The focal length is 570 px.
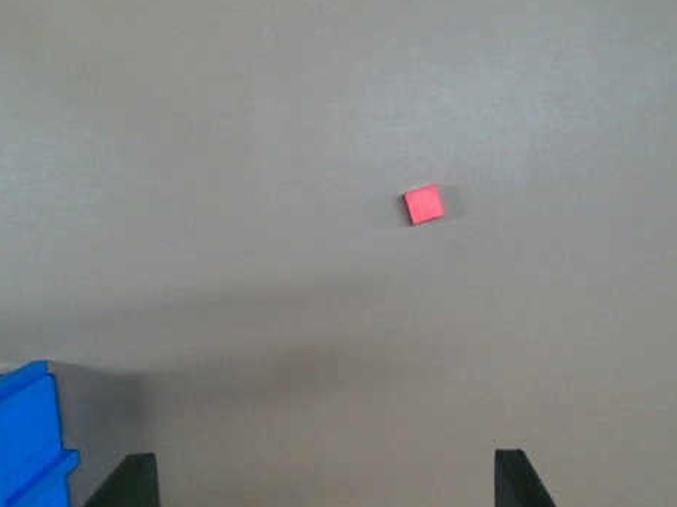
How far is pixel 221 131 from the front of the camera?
665 millimetres

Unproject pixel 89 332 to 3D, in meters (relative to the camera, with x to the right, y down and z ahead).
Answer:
(-0.303, 0.096, 0.707)

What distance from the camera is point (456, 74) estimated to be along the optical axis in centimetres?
63.3

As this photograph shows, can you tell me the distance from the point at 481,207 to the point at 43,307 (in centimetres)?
54.0

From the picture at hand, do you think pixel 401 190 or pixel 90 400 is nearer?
pixel 401 190

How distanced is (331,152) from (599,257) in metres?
0.331

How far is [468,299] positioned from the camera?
0.661 meters

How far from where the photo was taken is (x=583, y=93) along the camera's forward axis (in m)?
0.623

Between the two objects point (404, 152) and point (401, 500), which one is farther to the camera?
point (401, 500)

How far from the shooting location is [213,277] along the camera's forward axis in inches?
26.99

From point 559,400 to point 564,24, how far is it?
0.431 metres

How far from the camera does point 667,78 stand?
61.3cm

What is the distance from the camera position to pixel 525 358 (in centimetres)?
66.3

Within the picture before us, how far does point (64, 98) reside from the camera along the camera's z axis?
26.64 inches

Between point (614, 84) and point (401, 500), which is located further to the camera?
point (401, 500)

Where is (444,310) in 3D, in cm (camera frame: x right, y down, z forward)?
(12.5, 6.7, 66.5)

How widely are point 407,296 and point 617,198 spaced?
0.865 ft

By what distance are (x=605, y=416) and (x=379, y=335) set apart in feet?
0.938

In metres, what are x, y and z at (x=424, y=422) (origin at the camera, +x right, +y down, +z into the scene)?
(0.103, 0.203, 0.683)

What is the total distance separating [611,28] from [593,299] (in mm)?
305

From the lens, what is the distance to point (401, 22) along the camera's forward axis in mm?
632
